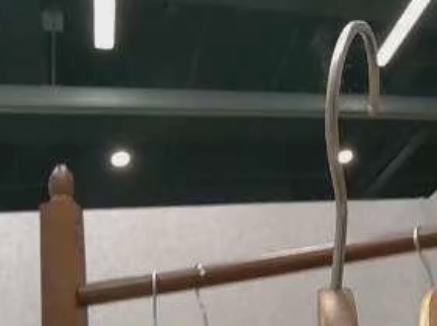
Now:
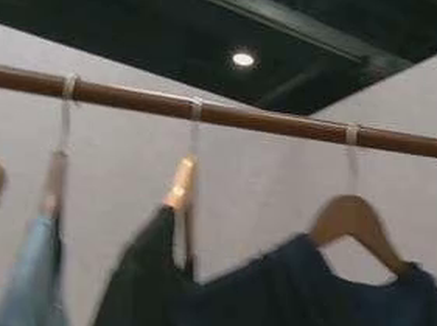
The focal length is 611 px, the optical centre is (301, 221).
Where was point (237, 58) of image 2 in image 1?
[338, 158]
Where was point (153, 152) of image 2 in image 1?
[306, 275]
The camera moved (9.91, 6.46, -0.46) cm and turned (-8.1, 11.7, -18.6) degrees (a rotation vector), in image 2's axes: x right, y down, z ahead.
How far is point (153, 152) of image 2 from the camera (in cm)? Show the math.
Same point in image 1: (306, 275)
Lens distortion: small
With the camera's turn undone = (306, 275) rotated by (8.1, -11.7, 18.6) degrees = (178, 168)
Shift in x = 178 - 153 = 25 px
Pixels from centre = 178 - 301 = -123 px
Depth = (focal length · move right - pixels from centre · move ahead) / shift = (611 · 9.91 - (-123) · (-0.46)) / 25 = (6055.01 - 56.58) / 25 = 5998.43 / 25 = 239.9 cm
